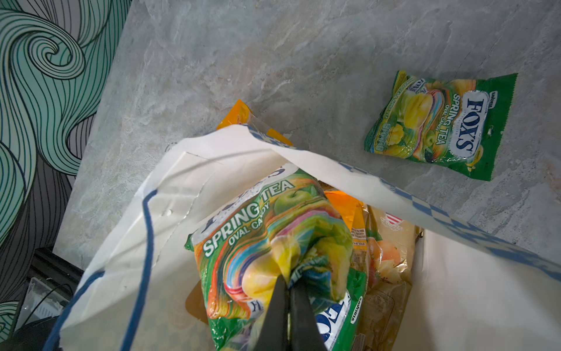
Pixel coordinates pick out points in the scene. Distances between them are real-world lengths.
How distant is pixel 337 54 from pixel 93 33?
67.3 centimetres

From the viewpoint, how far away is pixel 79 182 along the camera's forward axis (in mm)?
526

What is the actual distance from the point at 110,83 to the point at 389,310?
800mm

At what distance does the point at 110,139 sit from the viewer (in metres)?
0.518

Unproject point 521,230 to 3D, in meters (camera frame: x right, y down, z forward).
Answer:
(0.330, 0.077, 0.279)

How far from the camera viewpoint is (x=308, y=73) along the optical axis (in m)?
0.398

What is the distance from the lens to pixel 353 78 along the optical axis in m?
0.373

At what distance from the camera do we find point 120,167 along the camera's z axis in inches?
19.49

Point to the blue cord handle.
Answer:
[147, 237]

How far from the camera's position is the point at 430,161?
0.302 metres

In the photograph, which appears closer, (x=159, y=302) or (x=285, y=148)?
(x=285, y=148)

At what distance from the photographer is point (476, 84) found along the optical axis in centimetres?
29.1

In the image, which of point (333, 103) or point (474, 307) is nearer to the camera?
point (474, 307)

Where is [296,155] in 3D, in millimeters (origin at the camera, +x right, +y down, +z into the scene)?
(4, -9, 107)

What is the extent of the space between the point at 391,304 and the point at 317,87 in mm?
353

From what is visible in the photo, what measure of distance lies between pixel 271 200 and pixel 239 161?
0.166 feet

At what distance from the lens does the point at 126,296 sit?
0.167 metres

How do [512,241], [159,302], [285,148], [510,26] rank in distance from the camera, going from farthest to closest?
[510,26]
[512,241]
[159,302]
[285,148]
